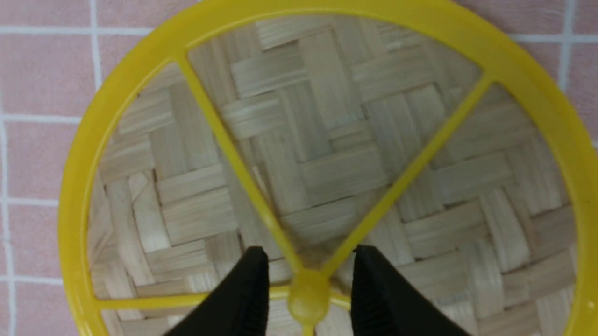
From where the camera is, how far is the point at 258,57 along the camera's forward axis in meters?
0.16

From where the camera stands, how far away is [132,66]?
16.2 cm

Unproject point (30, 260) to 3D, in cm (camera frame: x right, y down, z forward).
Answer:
(-12.5, 4.0, 19.6)

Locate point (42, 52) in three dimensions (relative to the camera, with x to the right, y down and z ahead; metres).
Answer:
(-0.106, -0.049, 0.173)

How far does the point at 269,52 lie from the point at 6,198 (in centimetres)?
13.6

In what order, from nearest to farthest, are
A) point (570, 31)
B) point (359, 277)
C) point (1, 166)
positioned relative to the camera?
1. point (359, 277)
2. point (570, 31)
3. point (1, 166)

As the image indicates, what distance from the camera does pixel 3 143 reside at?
0.18 meters

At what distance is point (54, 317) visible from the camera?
20.1cm

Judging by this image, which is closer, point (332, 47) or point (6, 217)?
point (332, 47)

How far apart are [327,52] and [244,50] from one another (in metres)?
0.03

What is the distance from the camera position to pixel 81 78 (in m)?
0.17

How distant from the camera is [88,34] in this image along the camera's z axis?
170mm

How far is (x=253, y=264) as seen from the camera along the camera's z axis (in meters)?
0.10

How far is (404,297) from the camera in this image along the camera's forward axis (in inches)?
3.43

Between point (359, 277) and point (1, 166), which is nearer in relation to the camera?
point (359, 277)

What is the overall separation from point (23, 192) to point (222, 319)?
156 millimetres

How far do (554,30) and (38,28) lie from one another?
0.649 feet

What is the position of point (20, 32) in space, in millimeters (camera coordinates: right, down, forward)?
(-116, -58, 174)

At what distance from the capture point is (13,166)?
0.19 metres

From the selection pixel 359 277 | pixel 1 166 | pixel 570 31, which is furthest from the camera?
pixel 1 166

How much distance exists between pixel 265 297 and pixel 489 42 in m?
0.11

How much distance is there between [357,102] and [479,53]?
0.04 meters
